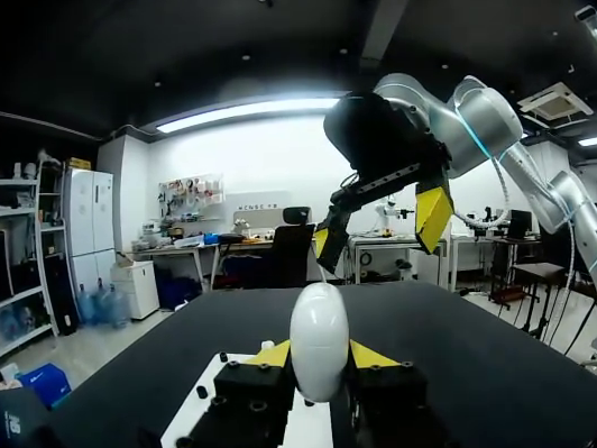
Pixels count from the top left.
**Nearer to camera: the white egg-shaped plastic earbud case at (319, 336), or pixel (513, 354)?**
It's the white egg-shaped plastic earbud case at (319, 336).

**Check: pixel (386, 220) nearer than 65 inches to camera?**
no

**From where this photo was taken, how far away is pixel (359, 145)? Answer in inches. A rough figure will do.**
I'd estimate 9 inches.

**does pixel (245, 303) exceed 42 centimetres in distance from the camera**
yes

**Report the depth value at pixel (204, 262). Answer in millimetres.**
Approximately 2989 millimetres.

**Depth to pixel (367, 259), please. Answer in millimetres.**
The camera is 2678 millimetres from pixel (367, 259).

